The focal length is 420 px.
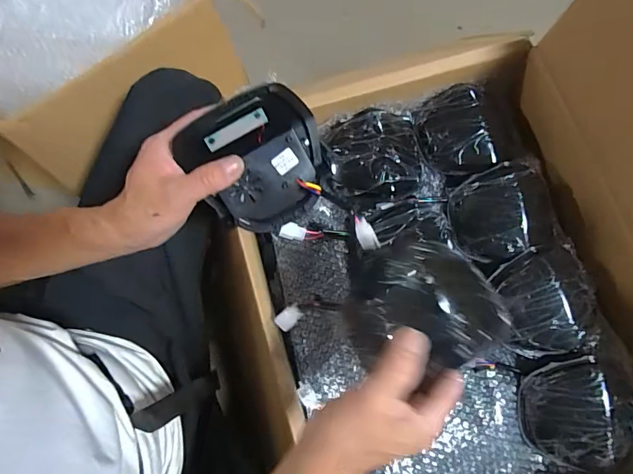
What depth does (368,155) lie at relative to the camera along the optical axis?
0.526 metres

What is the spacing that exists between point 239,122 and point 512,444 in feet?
1.503

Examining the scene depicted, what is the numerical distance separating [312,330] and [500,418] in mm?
235

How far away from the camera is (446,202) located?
1.776 ft

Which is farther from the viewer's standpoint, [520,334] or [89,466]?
[520,334]

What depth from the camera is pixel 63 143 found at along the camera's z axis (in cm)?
57.9

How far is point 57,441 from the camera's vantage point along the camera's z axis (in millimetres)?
292

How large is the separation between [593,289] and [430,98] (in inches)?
12.40

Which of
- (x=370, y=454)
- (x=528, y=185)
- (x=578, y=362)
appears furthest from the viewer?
(x=528, y=185)

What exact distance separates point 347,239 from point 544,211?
0.249 metres

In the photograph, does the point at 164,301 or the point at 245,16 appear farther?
the point at 245,16

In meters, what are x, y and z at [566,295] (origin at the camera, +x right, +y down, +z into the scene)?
(0.282, 0.067, 0.476)

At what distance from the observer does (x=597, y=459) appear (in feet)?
1.479

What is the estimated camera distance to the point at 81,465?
11.74 inches

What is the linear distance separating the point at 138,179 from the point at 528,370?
46.8 cm

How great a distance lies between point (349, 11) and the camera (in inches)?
71.33

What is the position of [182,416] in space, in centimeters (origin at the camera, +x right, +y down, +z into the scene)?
(-14.1, 19.0, 44.6)

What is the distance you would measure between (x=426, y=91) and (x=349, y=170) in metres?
0.156

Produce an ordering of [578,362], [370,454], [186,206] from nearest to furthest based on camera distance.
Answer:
1. [370,454]
2. [186,206]
3. [578,362]

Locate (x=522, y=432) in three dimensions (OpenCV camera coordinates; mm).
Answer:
(237, 225, 485)

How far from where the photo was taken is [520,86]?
22.60 inches

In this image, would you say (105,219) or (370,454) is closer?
(370,454)

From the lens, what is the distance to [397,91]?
0.546 m
